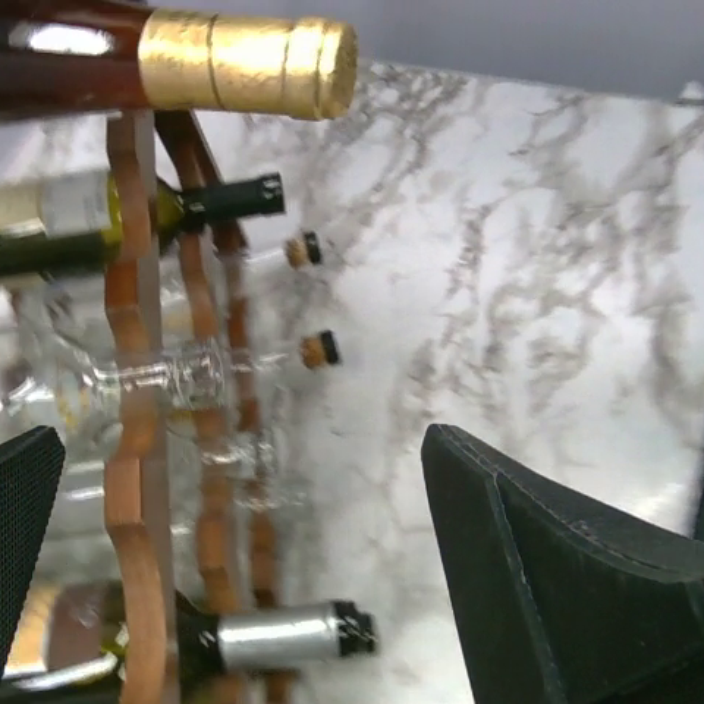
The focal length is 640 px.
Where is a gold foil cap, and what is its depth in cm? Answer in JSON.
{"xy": [225, 62], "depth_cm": 19.4}
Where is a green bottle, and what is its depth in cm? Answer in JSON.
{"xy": [21, 233], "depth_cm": 42.1}
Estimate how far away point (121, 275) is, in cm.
28.8
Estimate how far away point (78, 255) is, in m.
0.431
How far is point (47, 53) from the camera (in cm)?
20.4
